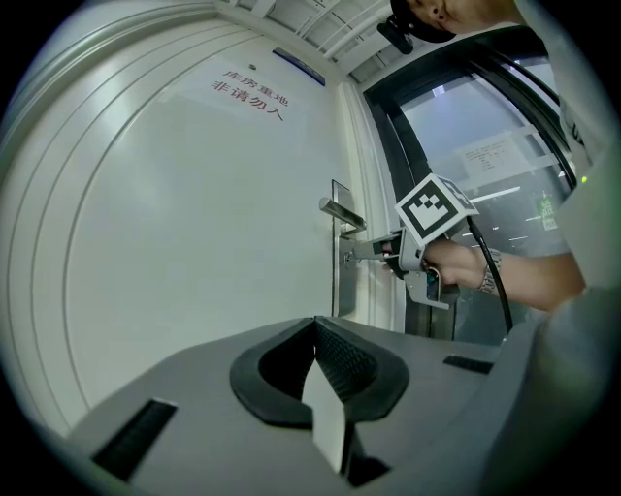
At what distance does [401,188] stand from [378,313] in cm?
58.2

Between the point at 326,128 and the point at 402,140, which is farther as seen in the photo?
the point at 402,140

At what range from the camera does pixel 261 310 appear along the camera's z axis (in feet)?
0.649

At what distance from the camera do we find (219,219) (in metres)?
0.182

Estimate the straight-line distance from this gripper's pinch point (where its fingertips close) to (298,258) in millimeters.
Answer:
150

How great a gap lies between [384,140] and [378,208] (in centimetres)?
61.6

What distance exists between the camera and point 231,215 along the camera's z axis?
0.633ft

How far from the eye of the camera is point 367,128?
1.631ft

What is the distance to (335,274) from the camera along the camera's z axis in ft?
0.976

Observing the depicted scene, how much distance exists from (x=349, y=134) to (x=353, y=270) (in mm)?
487

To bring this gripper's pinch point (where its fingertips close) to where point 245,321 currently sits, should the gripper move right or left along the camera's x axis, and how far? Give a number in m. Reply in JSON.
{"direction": "left", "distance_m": 0.097}

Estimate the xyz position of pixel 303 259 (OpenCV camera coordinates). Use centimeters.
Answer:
(-1.3, 2.2, 25.9)

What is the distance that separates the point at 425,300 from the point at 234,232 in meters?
0.278

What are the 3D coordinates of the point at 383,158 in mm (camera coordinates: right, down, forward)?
(355, -431, 604)

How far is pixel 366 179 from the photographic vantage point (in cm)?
40.0

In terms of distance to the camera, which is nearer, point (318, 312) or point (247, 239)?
point (247, 239)

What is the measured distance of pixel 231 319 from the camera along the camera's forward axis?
17.0 centimetres

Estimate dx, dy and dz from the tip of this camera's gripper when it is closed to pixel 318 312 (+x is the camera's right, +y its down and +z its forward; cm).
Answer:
(0.8, 7.0, 15.1)

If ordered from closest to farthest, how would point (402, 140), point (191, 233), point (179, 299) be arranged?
point (179, 299) → point (191, 233) → point (402, 140)

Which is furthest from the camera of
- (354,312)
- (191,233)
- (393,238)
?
(354,312)

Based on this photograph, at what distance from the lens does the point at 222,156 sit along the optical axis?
0.626ft

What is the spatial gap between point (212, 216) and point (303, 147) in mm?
260

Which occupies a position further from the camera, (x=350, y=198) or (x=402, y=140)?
(x=402, y=140)

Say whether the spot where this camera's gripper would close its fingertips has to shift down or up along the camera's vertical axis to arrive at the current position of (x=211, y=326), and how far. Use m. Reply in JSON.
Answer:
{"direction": "down", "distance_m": 0.049}

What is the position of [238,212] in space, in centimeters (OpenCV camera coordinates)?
(-10.6, -5.1, 20.0)

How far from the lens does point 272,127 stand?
0.847 ft

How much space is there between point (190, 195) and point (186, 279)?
0.111 m
